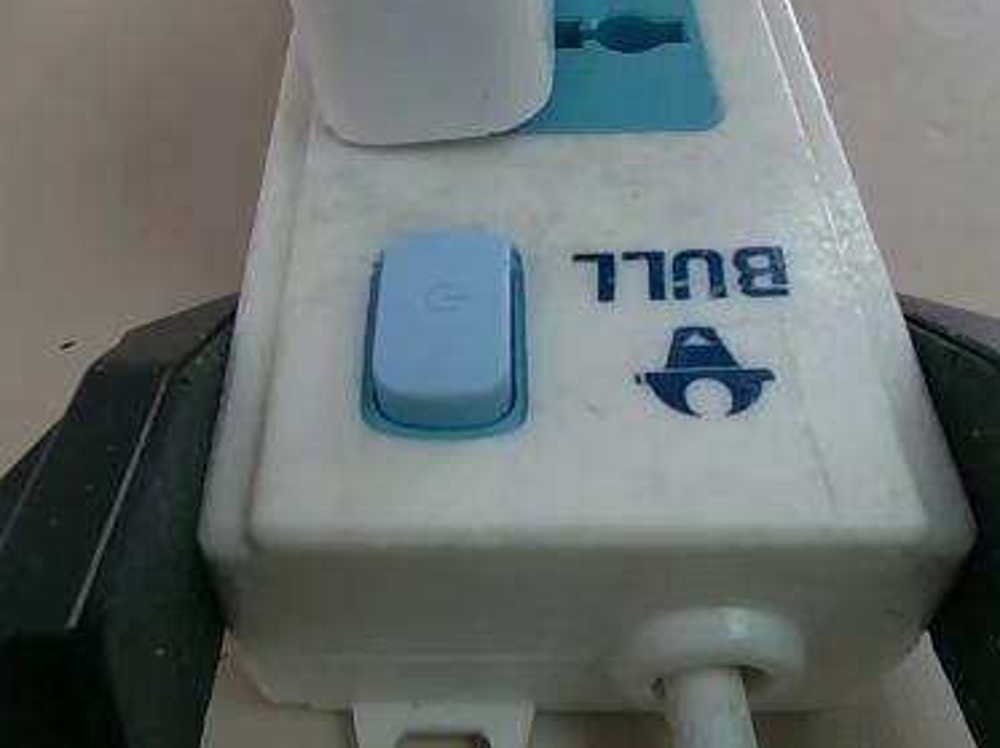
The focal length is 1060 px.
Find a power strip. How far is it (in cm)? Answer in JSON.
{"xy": [709, 478], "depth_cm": 8.1}
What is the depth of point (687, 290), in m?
0.094
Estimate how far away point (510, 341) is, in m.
0.088
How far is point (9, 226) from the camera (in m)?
0.148
